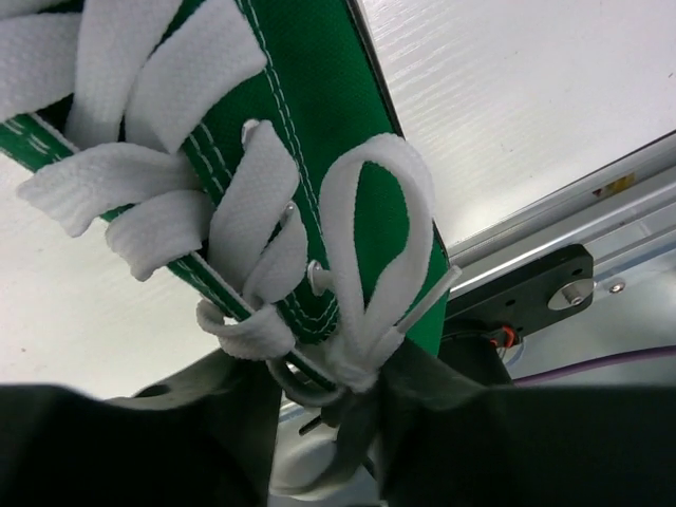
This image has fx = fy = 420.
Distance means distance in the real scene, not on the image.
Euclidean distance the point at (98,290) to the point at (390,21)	5.9 inches.
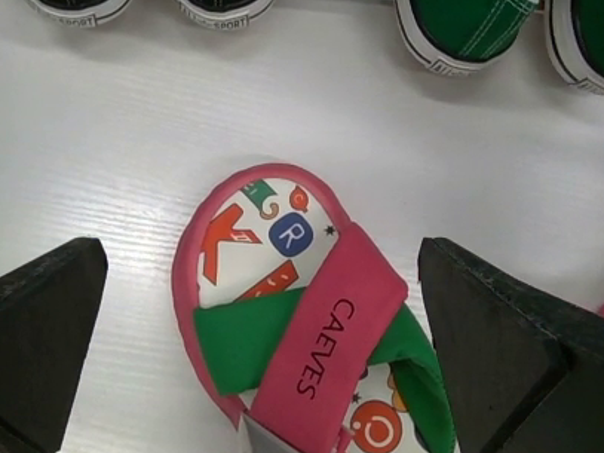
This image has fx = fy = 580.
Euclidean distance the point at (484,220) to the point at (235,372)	7.1 inches.
